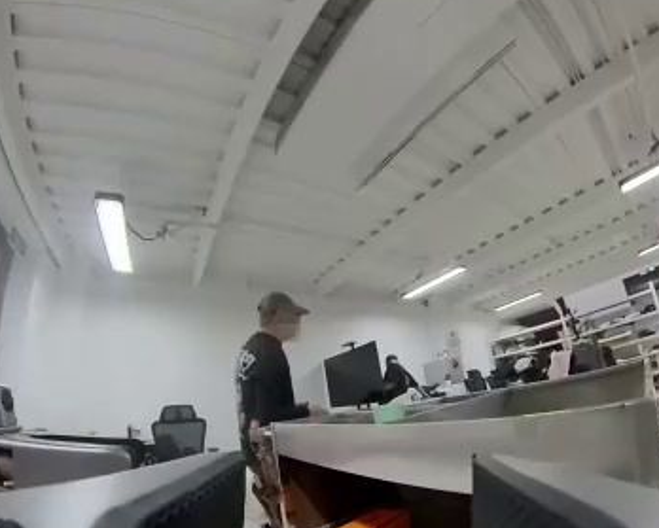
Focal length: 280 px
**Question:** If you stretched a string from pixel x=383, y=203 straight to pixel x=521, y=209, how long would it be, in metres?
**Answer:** Approximately 1.850 metres.

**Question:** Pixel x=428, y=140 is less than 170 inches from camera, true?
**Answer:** yep

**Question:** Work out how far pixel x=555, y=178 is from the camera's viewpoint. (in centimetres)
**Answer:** It's roughly 261.4 centimetres from the lens.

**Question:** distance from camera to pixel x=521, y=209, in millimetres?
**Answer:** Looks like 3156 millimetres.

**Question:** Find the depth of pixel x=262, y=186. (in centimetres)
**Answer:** Estimated at 252.8 centimetres.

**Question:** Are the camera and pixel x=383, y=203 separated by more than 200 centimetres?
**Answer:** yep

